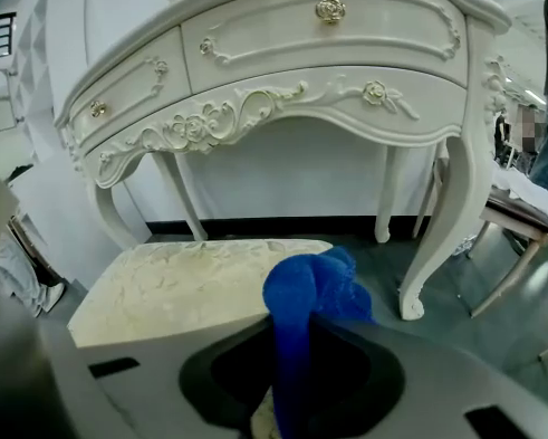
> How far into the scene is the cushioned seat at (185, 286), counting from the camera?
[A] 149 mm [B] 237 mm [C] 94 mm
A
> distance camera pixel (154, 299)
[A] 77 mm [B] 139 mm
B
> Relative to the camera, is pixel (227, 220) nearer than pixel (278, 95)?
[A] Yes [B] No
B
